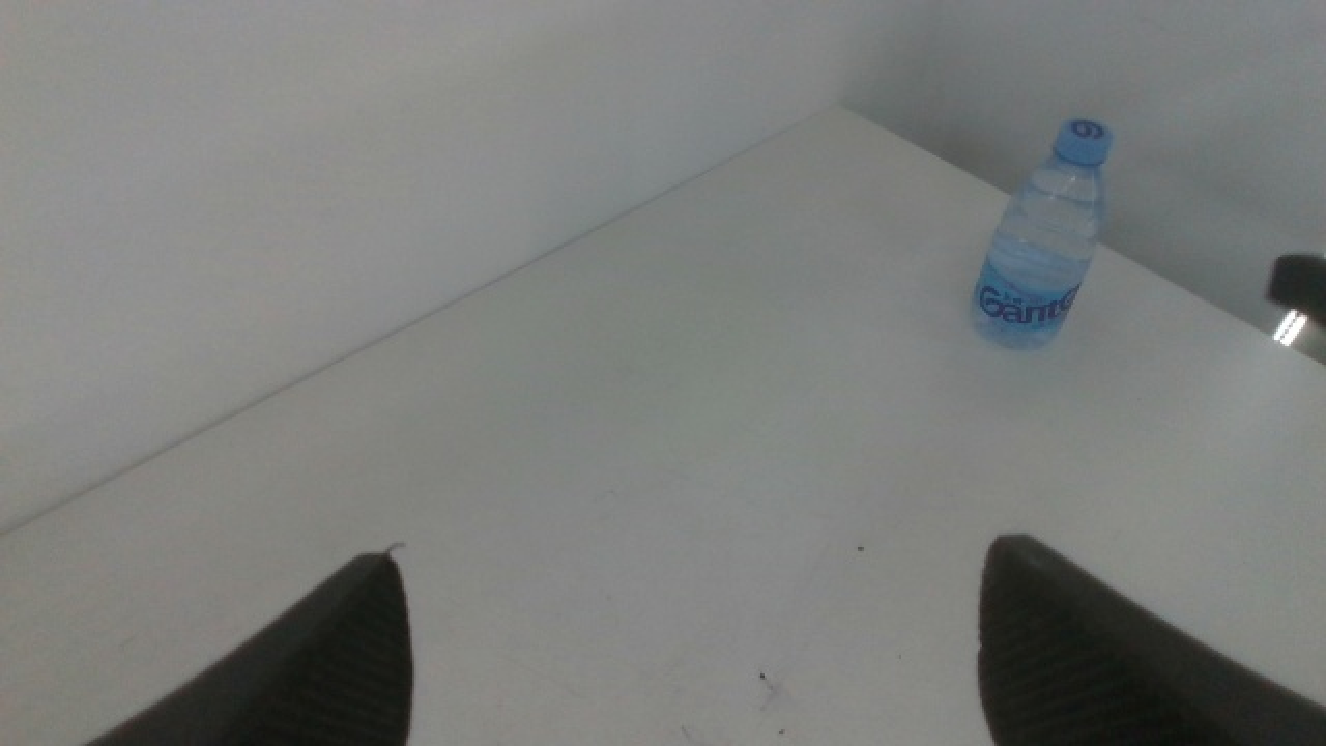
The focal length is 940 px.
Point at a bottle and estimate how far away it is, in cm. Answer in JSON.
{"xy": [1043, 245], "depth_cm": 59.8}
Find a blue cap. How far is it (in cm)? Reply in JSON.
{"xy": [1084, 141], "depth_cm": 55.3}
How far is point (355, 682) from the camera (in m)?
0.10
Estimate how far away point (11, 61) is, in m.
0.44
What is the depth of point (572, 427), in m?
0.65
